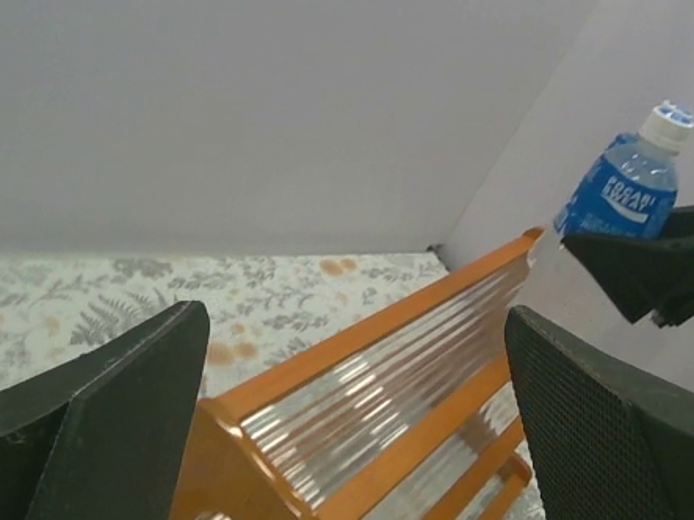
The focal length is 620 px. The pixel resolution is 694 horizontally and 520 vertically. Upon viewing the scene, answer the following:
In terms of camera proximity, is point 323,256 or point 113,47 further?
point 323,256

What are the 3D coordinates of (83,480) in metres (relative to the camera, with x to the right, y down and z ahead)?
(-0.037, 0.031, 0.088)

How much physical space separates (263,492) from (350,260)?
73.9 centimetres

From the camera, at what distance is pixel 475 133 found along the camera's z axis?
3.409ft

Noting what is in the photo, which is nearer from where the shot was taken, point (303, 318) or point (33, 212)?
point (33, 212)

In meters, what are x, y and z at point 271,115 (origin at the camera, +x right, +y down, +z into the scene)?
(-0.101, -0.196, 0.830)

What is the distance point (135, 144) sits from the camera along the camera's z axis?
2.526 feet

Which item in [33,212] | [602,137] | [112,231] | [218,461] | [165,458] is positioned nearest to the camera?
[165,458]

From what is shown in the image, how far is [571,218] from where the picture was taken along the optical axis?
46.9 cm

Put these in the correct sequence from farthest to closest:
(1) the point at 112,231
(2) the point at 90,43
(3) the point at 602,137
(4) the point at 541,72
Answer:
(4) the point at 541,72 → (3) the point at 602,137 → (1) the point at 112,231 → (2) the point at 90,43

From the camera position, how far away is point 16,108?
2.213ft

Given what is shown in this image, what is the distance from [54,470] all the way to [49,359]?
66.6 centimetres

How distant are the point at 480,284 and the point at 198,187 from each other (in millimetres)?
449

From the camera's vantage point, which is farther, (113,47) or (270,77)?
(270,77)

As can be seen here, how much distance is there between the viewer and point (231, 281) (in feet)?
2.916

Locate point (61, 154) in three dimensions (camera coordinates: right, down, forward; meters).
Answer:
(-0.341, -0.127, 0.734)

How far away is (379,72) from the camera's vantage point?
0.863m

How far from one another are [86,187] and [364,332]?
1.616 feet

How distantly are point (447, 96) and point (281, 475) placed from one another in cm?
75.5

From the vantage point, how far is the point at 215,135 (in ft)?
2.665

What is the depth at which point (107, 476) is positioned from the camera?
0.316ft

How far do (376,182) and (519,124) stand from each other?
0.284m

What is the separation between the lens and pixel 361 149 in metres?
0.946
